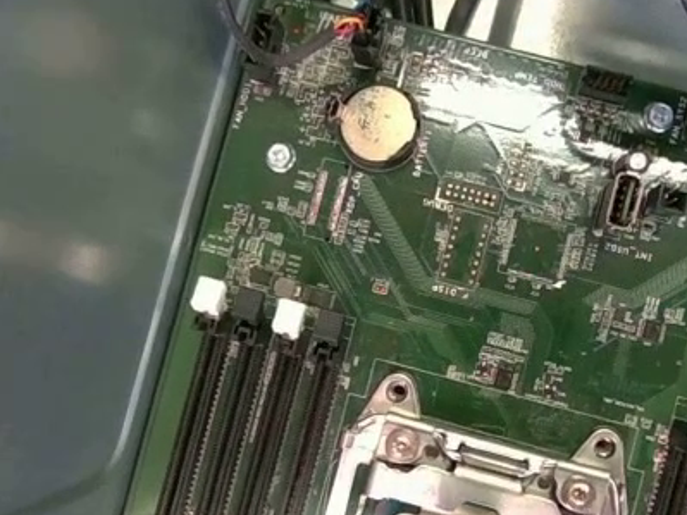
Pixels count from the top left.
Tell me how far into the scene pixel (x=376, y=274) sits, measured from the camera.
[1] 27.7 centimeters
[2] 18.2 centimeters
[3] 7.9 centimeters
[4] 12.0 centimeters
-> [2] 18.2 centimeters
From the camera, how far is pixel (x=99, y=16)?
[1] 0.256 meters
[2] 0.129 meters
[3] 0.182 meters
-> [2] 0.129 meters
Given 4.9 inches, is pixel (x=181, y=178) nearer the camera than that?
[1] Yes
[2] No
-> [2] No
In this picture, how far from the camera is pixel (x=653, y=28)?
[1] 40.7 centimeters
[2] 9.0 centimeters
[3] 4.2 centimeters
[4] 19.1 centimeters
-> [4] 19.1 centimeters
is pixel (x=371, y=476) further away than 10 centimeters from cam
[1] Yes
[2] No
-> [1] Yes
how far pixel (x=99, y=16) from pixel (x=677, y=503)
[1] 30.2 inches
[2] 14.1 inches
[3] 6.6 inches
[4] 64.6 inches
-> [3] 6.6 inches
